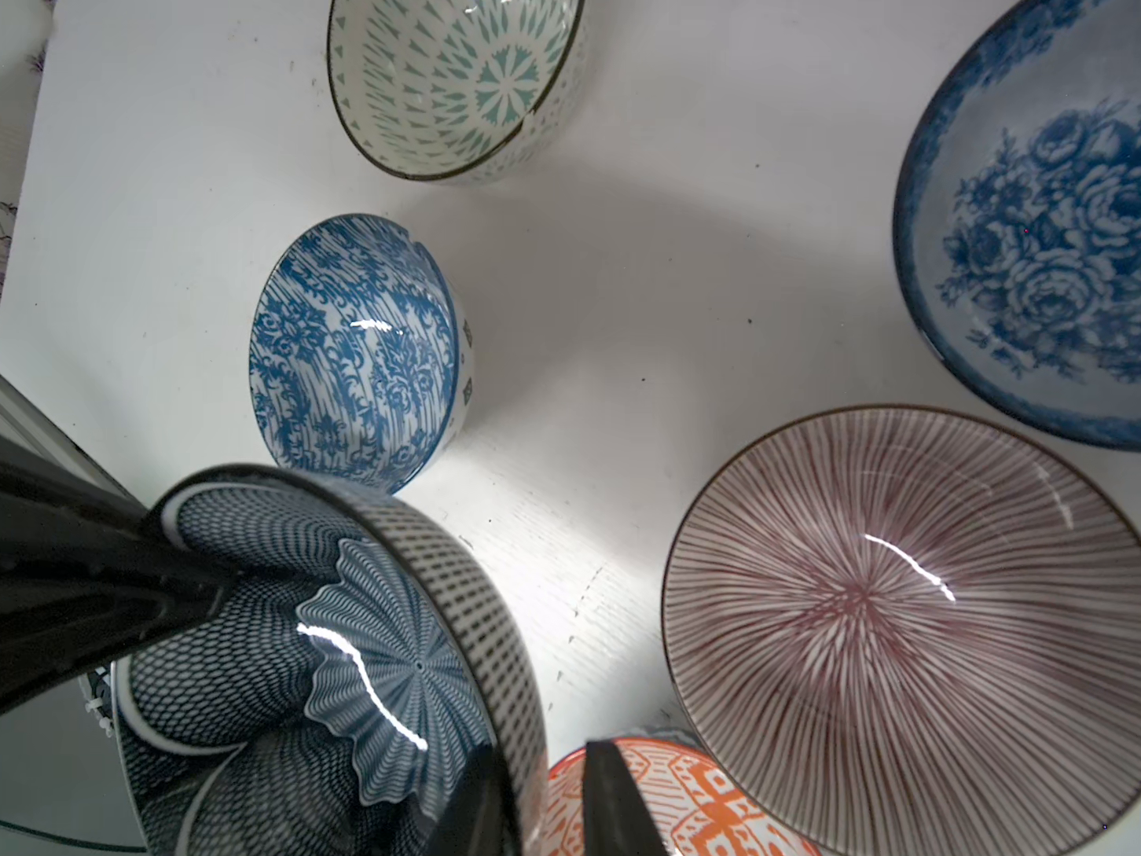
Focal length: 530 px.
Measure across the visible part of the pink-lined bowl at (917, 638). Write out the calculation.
True size ≈ 11.0 cm
Opposite edges: (811, 839), (1034, 443)
Apparent size = √((1034 − 811)² + (839 − 443)²) = 454 px
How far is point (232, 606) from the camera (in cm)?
13.6
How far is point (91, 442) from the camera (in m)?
0.408
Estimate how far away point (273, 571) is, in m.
0.137
